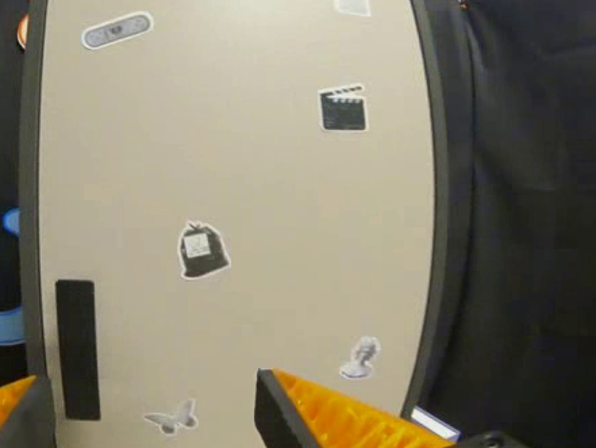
1. Is the camera more than 200 mm away from pixel (341,107)?
A) No
B) Yes
B
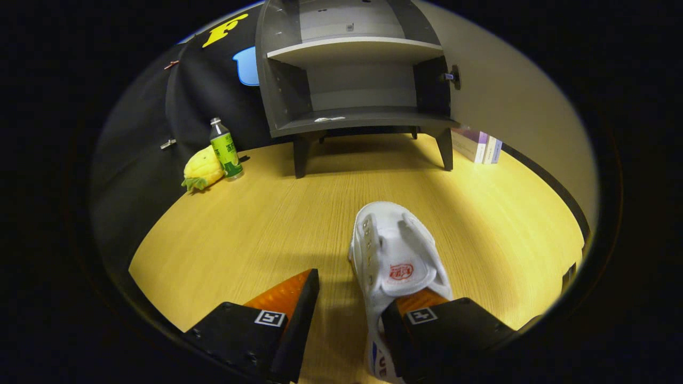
2. Is the camera more than 100 mm away from pixel (390,198)?
A) Yes
B) No
A
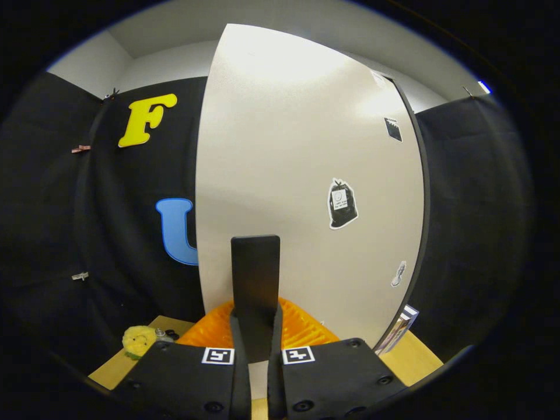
3. Is the camera more than 1000 mm away from pixel (160,220)?
A) Yes
B) No
B
